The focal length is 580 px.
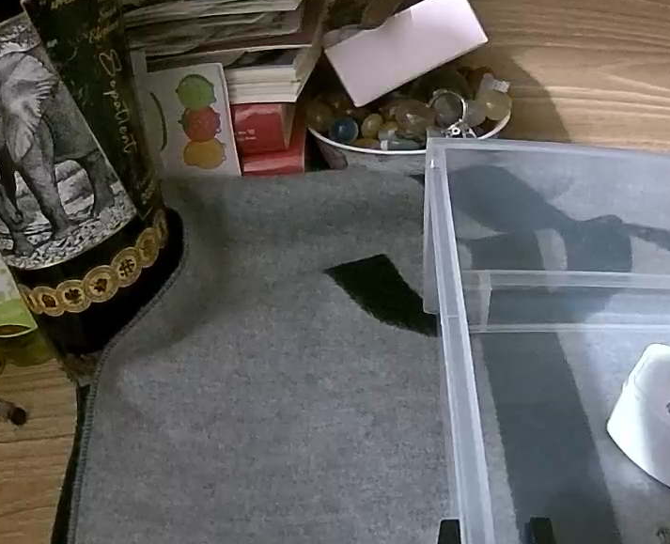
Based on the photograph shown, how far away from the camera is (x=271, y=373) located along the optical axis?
21.6cm

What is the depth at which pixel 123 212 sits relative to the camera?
199 mm

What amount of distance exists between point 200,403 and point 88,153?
3.87 inches

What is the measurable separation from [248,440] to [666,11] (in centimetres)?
34.6

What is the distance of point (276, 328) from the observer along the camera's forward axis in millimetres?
231

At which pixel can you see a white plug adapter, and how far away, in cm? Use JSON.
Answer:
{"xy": [665, 420], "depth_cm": 14.8}

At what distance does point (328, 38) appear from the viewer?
27.0cm

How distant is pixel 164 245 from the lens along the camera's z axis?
0.224 meters

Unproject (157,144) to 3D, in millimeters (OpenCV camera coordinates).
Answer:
(-85, -61, 258)

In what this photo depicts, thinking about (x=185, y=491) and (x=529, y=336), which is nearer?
(x=185, y=491)

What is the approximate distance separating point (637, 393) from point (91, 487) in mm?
192

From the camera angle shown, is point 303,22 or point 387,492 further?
point 303,22

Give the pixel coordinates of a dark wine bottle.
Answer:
(31, 96)

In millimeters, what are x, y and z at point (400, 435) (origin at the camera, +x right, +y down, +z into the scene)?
(22, 56, 191)

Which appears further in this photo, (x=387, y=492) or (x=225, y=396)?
(x=225, y=396)

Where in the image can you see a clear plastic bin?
(463,368)

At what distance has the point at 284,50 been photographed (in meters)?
0.254

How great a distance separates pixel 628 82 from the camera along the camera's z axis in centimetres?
33.8

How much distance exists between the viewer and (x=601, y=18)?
31.4 cm

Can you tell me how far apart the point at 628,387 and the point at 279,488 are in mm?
119
